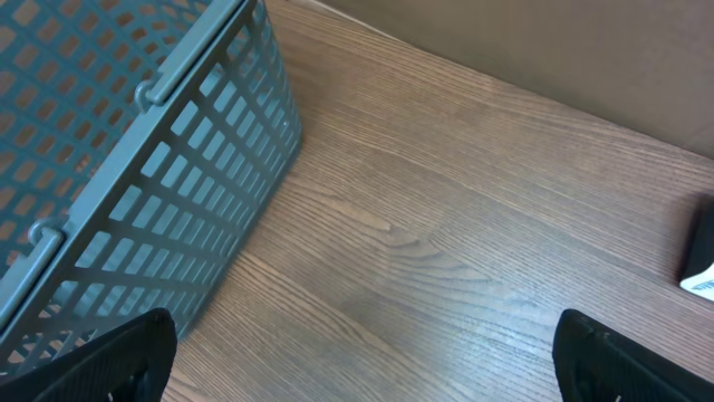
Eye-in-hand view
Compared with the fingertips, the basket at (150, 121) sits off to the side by 12.7 cm to the left.
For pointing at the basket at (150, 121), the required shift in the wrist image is up.
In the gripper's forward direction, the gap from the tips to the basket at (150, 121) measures 14.8 cm.
